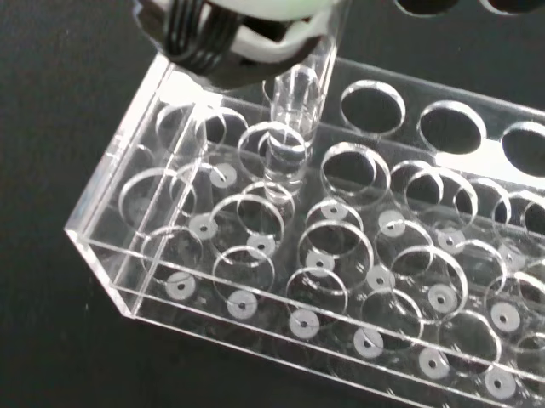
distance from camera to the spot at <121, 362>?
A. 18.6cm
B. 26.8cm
A
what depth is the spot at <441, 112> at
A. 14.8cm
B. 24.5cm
B
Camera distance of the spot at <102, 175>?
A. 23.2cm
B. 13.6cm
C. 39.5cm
B
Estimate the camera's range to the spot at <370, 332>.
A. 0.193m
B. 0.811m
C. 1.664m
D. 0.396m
A
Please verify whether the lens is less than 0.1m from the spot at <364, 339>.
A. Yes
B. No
B
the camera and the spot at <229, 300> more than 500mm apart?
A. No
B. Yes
A
